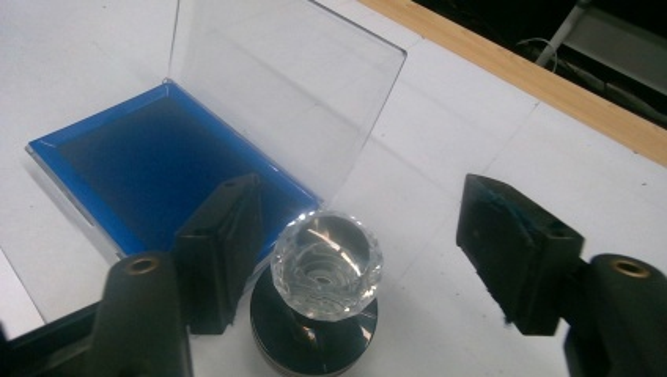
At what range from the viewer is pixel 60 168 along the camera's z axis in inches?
6.71

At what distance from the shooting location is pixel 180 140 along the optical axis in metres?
0.192

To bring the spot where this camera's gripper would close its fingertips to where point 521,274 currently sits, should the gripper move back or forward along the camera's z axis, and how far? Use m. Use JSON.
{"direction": "back", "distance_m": 0.037}

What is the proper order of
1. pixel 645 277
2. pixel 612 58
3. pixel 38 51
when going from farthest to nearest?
pixel 612 58 > pixel 38 51 > pixel 645 277

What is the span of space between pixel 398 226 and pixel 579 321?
130 millimetres

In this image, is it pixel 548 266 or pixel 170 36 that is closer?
pixel 548 266

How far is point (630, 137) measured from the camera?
1.006 feet

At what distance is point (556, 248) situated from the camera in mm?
69

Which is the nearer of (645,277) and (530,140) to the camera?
(645,277)

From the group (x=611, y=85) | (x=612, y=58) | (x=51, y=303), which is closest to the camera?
(x=51, y=303)

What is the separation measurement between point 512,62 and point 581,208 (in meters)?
0.202

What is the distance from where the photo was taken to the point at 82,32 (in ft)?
0.858

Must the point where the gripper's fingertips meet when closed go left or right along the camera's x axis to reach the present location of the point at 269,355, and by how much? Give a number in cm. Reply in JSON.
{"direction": "left", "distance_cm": 3.3}

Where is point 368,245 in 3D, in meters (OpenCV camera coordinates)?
(0.011, 0.018, 0.105)

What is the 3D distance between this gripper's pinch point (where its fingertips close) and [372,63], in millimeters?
73

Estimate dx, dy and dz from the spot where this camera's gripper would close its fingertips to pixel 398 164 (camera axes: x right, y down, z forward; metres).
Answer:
(0.034, -0.022, 0.112)

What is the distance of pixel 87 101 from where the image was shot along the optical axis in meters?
0.220

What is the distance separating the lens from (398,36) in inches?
12.73

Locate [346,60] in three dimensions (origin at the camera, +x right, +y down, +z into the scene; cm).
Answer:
(0.6, -5.9, 15.6)

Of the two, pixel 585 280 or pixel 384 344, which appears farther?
pixel 384 344

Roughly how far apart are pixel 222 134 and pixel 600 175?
263 millimetres

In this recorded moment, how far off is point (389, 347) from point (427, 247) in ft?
0.193

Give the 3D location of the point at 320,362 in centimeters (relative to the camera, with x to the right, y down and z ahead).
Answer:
(-0.5, 6.6, 12.9)

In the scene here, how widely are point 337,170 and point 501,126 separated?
0.496 ft

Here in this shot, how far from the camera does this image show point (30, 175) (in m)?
0.183

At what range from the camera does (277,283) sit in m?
0.100

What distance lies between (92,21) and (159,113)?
0.146 metres
